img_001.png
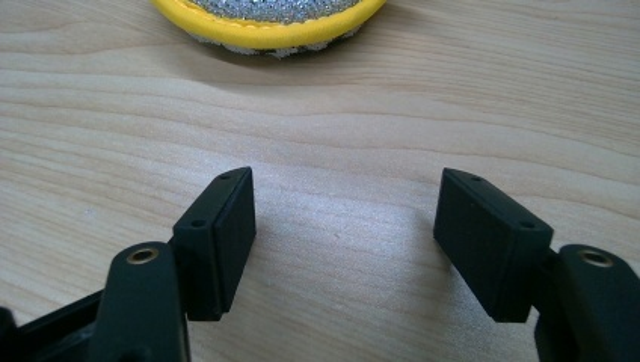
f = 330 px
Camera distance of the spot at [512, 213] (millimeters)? 70
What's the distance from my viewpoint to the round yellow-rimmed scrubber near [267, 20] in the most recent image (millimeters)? 124
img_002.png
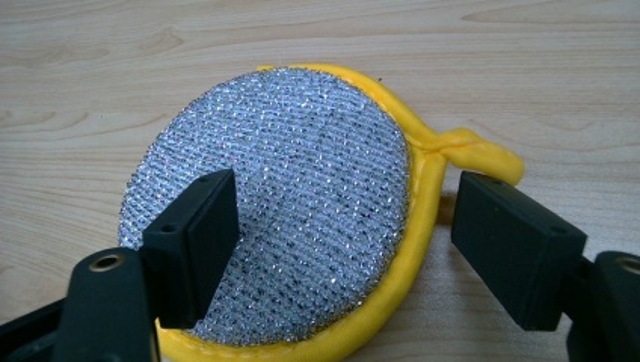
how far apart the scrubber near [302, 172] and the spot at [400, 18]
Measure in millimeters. 114
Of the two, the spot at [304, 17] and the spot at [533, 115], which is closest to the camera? spot at [533, 115]
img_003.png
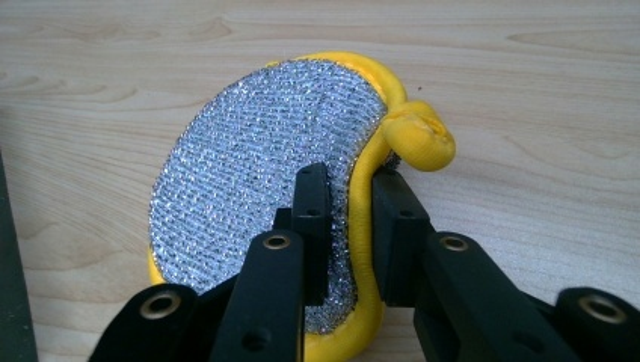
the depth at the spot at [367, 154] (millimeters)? 96
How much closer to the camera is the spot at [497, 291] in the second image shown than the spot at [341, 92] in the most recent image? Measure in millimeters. 36
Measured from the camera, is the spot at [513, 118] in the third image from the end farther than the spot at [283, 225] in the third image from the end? yes
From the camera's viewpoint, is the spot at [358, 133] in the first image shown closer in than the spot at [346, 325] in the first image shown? no
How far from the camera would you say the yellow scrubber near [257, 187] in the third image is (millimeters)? 110
